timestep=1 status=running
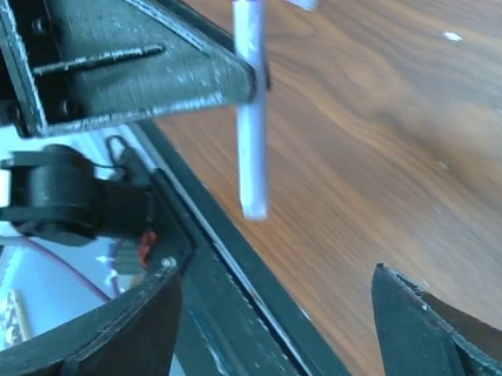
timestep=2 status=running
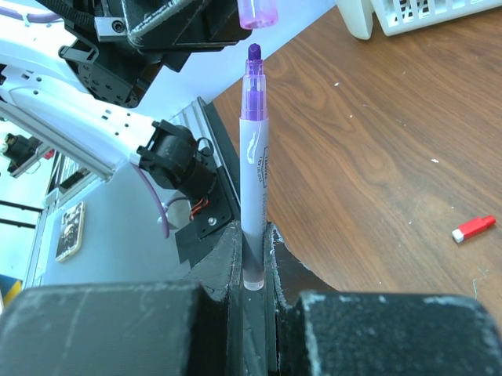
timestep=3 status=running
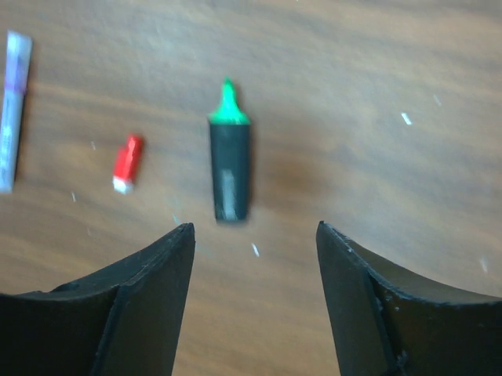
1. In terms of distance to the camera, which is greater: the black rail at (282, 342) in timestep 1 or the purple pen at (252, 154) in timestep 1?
the black rail
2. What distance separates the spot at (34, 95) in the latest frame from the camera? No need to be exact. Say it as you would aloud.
twenty-three centimetres
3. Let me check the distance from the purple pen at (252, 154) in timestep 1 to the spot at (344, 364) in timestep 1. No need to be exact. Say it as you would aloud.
twenty-two centimetres
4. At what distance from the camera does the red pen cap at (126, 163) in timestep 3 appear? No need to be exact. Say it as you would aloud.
twenty-two centimetres
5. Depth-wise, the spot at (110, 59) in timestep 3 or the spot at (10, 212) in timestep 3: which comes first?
the spot at (110, 59) in timestep 3
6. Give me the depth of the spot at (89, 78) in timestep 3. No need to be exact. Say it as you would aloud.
twenty-two centimetres
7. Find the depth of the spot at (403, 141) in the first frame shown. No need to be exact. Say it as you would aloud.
thirty-two centimetres
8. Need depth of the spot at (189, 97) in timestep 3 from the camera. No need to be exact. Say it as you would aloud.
twenty-two centimetres
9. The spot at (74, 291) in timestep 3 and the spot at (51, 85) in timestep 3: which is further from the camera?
the spot at (51, 85) in timestep 3
